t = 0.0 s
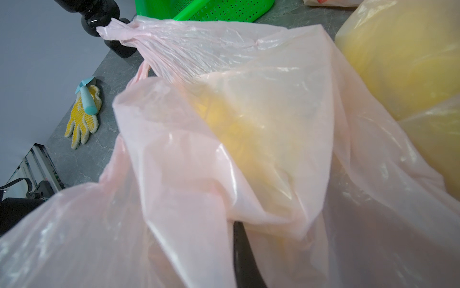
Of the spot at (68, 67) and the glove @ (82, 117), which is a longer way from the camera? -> spot at (68, 67)
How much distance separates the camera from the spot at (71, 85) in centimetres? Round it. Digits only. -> 52
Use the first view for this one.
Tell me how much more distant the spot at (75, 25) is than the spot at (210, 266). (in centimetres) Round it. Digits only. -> 42
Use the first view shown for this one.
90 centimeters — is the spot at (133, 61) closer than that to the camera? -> yes
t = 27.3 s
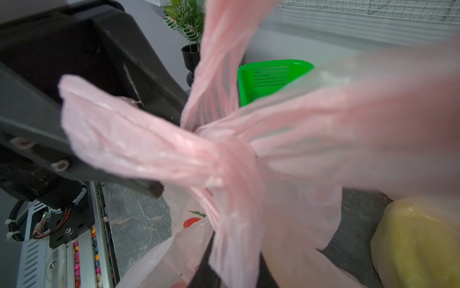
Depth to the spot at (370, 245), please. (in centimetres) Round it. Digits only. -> 28
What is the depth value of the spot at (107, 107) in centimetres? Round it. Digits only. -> 5
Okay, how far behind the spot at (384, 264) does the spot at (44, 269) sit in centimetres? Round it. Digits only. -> 6
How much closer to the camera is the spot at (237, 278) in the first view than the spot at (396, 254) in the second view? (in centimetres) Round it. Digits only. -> 15
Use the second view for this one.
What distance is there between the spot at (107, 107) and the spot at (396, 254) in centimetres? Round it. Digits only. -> 35
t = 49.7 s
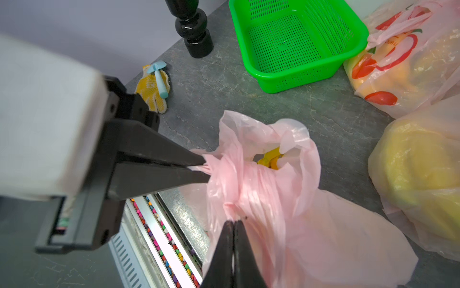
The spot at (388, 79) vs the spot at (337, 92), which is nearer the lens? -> spot at (388, 79)
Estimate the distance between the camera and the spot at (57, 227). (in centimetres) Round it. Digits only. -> 8
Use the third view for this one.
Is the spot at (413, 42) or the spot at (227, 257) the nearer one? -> spot at (227, 257)
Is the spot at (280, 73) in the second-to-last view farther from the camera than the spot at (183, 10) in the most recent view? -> yes
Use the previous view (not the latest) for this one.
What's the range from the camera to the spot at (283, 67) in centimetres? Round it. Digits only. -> 61
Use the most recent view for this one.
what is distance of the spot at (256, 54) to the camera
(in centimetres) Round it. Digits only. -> 51
